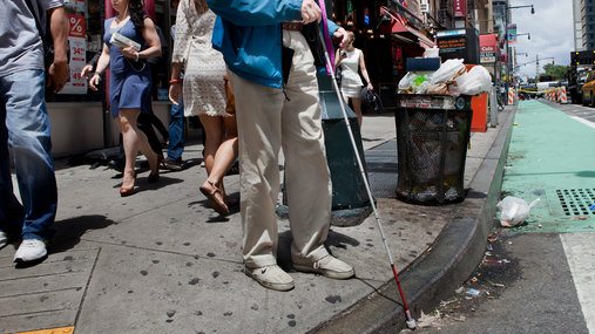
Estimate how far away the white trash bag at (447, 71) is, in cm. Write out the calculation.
Endpoints: (429, 81), (463, 60)
Real size ~ 34.9 cm
Apparent size = sqrt((463 - 429)**2 + (81 - 60)**2) = 40 px
Focal length ~ 540 px
Distance from the camera = focal length * real size / apparent size = 540 * 34.9 / 40 = 471.1 cm
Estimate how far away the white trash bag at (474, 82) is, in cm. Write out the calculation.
Endpoints: (456, 80), (491, 80)
Real size ~ 30.6 cm
Apparent size = 491 - 456 = 35 px
Distance from the camera = focal length * real size / apparent size = 540 * 30.6 / 35 = 472.1 cm
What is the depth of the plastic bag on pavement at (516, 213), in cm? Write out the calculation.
Endpoints: (497, 203), (537, 203)
Real size ~ 33.7 cm
Apparent size = 537 - 497 = 40 px
Distance from the camera = focal length * real size / apparent size = 540 * 33.7 / 40 = 454.9 cm
